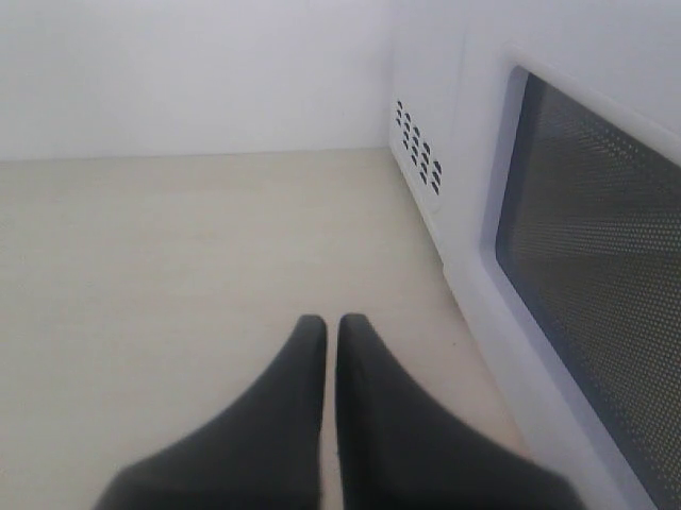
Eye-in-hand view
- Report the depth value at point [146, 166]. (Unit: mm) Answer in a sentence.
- From the lens, point [146, 166] is about 650 millimeters away.
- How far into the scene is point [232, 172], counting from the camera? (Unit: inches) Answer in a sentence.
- The distance between the lens and point [232, 172] is 25.0 inches.
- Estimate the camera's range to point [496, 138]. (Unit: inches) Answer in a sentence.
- From where the picture was taken, point [496, 138] is about 13.0 inches away.
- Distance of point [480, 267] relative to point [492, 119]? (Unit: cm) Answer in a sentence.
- The segment joining point [492, 119] and point [480, 267] has a length of 10.5 centimeters.
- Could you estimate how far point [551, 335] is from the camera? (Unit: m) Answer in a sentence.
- The range from the camera to point [551, 335] is 0.290 meters.
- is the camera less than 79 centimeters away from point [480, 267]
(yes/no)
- yes
